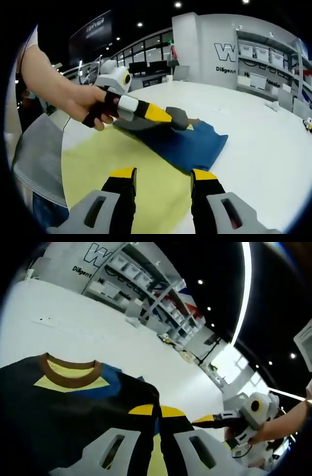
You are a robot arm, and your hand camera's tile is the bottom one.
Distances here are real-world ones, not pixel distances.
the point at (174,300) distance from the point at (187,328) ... 1.30 metres.
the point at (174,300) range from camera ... 3.02 metres.
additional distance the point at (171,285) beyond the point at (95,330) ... 1.70 metres.
